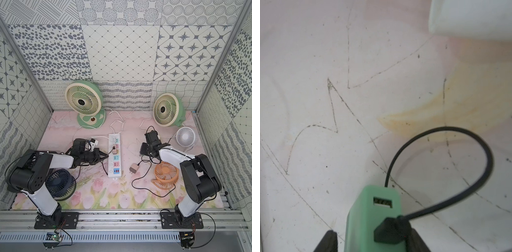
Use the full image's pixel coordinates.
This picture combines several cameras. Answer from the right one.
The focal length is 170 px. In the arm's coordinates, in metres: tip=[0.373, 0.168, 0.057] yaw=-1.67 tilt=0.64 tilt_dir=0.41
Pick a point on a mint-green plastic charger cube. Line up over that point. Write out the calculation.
Mint-green plastic charger cube: pixel (362, 229)
Where the gripper would land: (369, 239)
Offset right in the image ~ 0.002 m
Offset up in the image ~ 0.010 m
Image right, in the arm's axes = (cos(yaw), sin(yaw)) = (cos(-1.67), sin(-1.67)) = (-0.099, -0.995)
Image up, in the arm's axes = (-sin(yaw), cos(yaw)) = (0.995, -0.099)
Move = offset right * image right + offset up * image up = 0.002 * (-0.099, -0.995) + 0.010 * (0.995, -0.099) = (0.010, -0.003) m
Goal = tip + move = (0.373, 0.168) + (0.010, -0.003) = (0.383, 0.165) m
Distance to move = sqrt(0.010**2 + (-0.003)**2) = 0.010 m
Lined up to begin with (within 0.02 m)? 0.010 < 0.02, so yes
